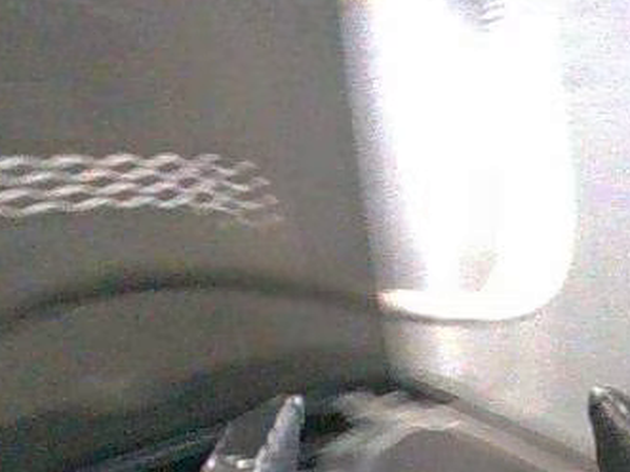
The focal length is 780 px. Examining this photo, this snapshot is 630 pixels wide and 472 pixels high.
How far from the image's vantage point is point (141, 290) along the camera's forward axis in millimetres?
370

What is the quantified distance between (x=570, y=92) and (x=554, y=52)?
0.041 m

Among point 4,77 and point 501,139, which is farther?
point 501,139

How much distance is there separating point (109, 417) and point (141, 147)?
12.8 cm

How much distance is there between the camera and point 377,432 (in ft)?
1.309

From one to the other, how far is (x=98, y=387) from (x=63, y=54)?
14.9cm

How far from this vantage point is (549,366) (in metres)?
0.798

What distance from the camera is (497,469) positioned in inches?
14.38

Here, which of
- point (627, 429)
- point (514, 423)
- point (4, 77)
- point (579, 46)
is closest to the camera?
point (627, 429)

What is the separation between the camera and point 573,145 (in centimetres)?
74.3

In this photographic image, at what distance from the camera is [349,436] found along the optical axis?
15.71 inches

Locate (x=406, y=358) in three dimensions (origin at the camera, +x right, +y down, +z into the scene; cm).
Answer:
(5.4, 7.2, 45.1)

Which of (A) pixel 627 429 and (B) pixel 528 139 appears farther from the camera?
(B) pixel 528 139

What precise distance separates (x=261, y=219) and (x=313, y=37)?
0.309 feet

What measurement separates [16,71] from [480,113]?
1.632 feet

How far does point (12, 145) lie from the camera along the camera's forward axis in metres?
0.333

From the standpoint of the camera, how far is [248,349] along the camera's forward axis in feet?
1.322

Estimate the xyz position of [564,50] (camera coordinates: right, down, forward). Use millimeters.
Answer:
(233, -172, 738)

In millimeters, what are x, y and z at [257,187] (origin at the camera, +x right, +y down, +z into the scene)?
(-28, -24, 395)

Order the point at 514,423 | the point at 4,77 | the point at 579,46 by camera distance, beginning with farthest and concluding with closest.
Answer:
the point at 579,46 > the point at 514,423 > the point at 4,77

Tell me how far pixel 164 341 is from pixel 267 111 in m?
0.124

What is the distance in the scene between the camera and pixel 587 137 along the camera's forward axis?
0.731m

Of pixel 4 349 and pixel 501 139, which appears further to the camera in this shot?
pixel 501 139
